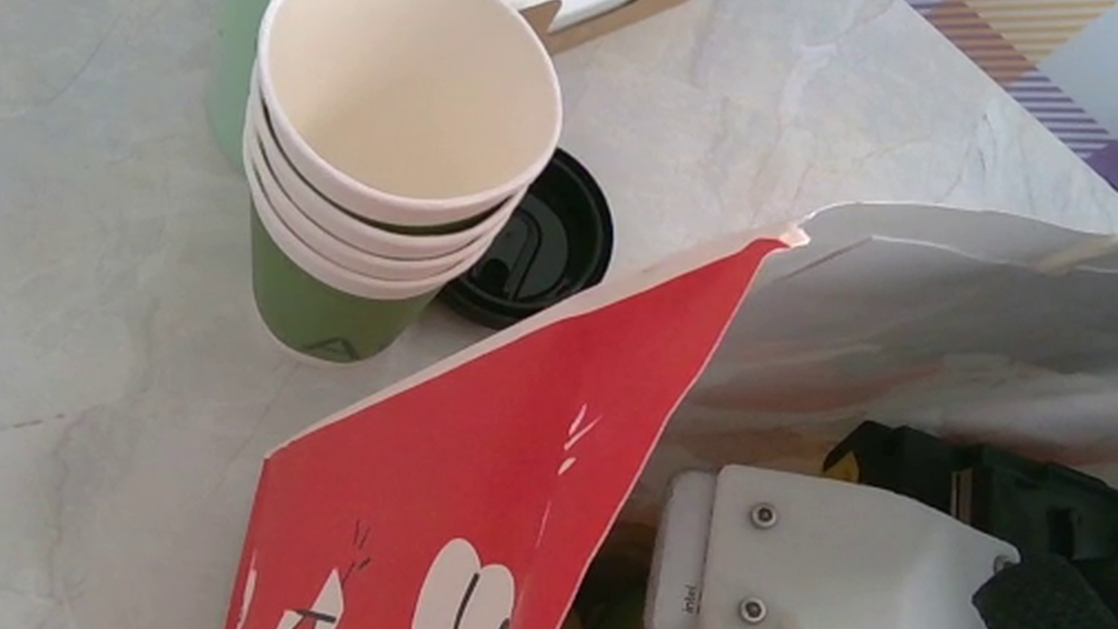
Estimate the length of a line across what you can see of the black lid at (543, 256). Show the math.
Actual size ≈ 8.4 cm
Endpoints: (488, 324), (599, 189)
Apparent size = √((599 - 488)² + (324 - 189)²) = 175 px
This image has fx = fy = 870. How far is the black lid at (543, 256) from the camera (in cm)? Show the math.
Distance = focal length × actual size / apparent size = 870 × 8.4 / 175 = 41.8 cm
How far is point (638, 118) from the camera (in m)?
0.488
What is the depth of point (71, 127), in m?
0.371
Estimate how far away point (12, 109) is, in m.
0.364
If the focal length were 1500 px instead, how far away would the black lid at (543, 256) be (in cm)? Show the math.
Distance = focal length × actual size / apparent size = 1500 × 8.4 / 175 = 72.0 cm
